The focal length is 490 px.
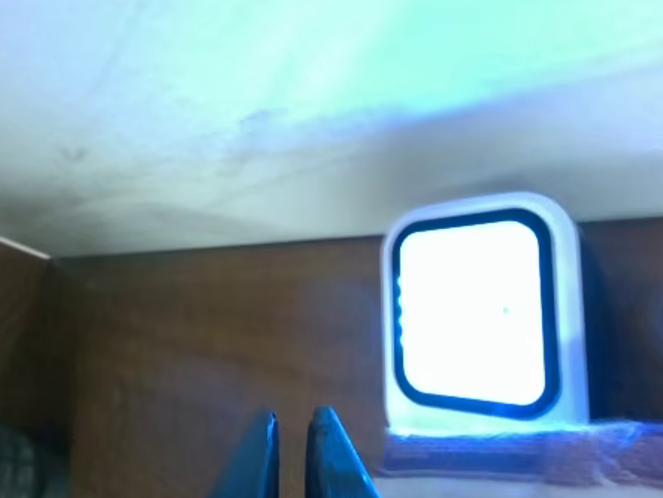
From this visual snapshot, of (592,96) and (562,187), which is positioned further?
(562,187)

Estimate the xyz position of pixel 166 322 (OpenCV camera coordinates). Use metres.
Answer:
(-0.177, 0.078, 0.503)

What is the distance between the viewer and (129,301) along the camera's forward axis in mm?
572

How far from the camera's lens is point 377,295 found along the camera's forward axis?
35.2 cm

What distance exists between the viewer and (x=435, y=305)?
0.753ft

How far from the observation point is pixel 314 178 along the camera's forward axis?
315mm

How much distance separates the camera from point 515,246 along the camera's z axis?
20.9 centimetres

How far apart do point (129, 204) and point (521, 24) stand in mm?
379

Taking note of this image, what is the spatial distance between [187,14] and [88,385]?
492 mm

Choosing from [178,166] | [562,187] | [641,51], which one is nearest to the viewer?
[641,51]

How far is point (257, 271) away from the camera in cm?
44.7

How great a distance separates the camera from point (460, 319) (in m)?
0.22

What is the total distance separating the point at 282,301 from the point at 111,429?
0.25m

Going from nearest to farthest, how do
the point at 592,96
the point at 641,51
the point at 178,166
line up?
the point at 641,51
the point at 592,96
the point at 178,166

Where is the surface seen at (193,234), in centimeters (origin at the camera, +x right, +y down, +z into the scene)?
(-14.2, -1.5, 48.5)

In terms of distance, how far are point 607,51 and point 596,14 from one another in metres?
0.02

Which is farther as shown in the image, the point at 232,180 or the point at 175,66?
the point at 232,180

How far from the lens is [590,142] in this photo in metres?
0.23

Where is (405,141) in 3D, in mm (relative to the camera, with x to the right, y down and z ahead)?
(37, -55, 256)

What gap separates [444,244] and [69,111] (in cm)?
25.0

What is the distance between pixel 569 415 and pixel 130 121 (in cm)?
28.1

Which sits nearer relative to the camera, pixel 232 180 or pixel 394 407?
pixel 394 407

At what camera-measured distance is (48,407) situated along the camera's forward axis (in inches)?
23.26
